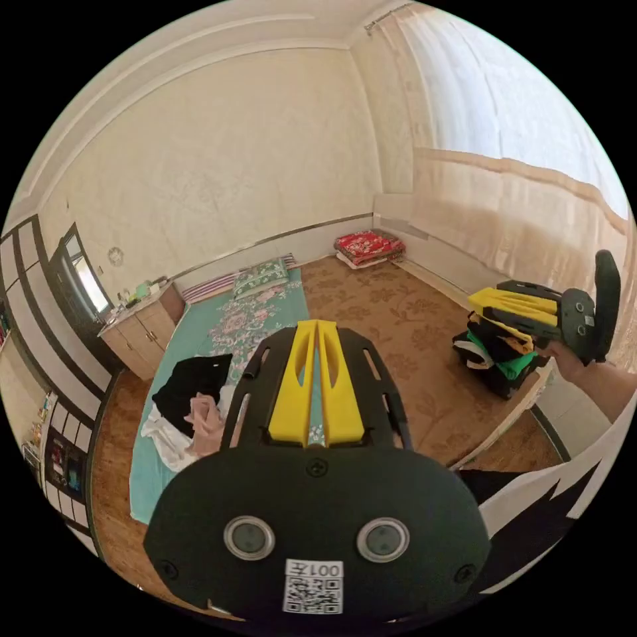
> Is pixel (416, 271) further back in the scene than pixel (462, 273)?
yep
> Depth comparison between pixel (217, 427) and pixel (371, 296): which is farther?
pixel (371, 296)
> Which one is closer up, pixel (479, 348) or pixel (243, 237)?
pixel (479, 348)
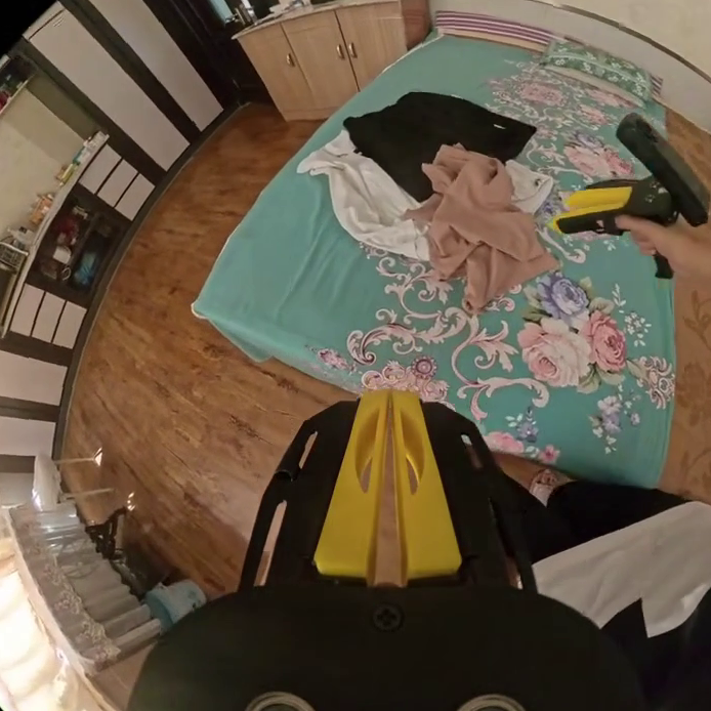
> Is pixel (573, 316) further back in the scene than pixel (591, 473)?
yep
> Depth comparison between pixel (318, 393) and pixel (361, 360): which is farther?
pixel (318, 393)
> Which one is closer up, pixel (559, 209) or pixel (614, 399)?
pixel (614, 399)
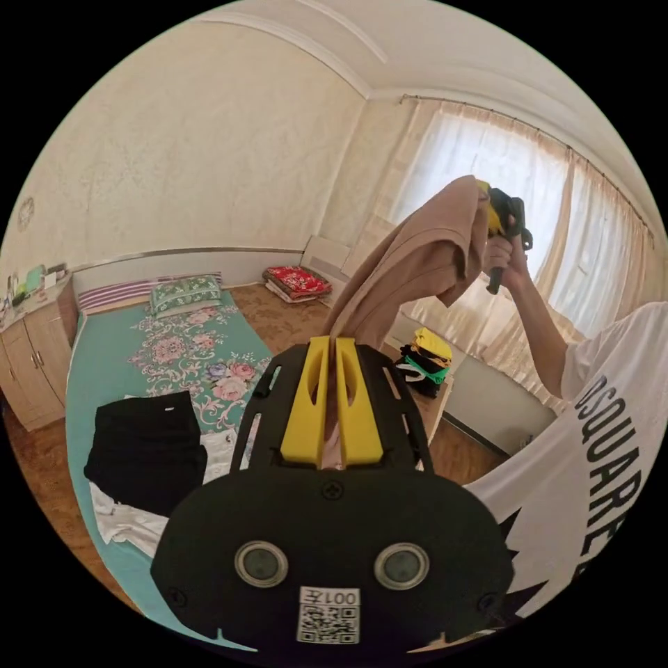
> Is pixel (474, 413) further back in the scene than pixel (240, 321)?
yep
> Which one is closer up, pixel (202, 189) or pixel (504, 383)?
pixel (202, 189)
